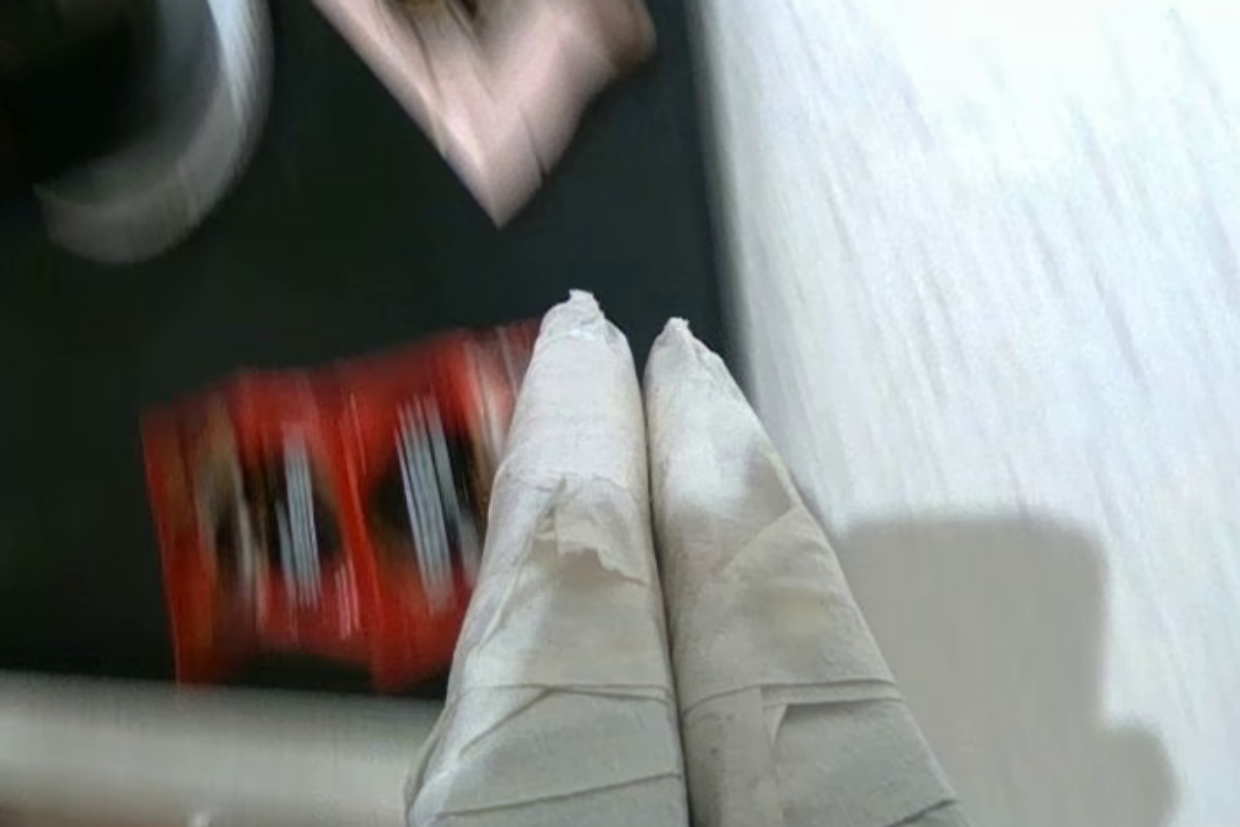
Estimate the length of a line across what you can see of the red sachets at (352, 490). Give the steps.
True size ≈ 8.7 cm
Edge pixels: (334, 365), (382, 691)
Apparent size = √((382 - 334)² + (691 - 365)²) = 330 px
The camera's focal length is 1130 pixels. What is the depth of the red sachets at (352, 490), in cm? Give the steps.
Distance from the camera = focal length × true size / apparent size = 1130 × 8.7 / 330 = 29.8 cm
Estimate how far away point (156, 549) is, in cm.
33.6
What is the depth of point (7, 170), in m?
0.228
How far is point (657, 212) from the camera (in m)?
0.239
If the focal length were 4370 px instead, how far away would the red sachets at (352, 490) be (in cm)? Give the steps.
Distance from the camera = focal length × true size / apparent size = 4370 × 8.7 / 330 = 115.2 cm
